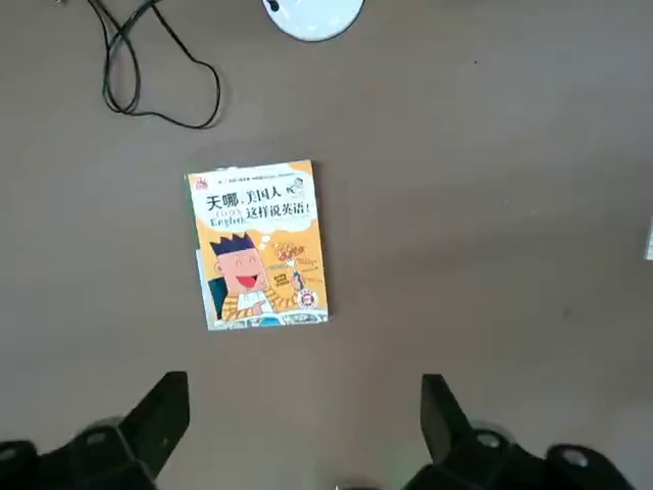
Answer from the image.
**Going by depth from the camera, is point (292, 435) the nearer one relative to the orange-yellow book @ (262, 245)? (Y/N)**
N.

